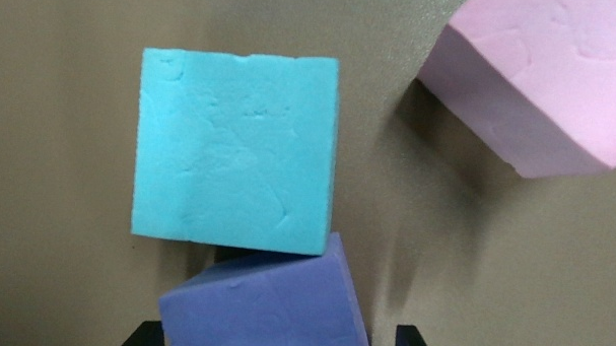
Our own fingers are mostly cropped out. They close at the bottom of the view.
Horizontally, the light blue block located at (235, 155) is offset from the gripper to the left.
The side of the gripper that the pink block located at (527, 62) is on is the right.
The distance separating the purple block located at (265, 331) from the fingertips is 5 centimeters.
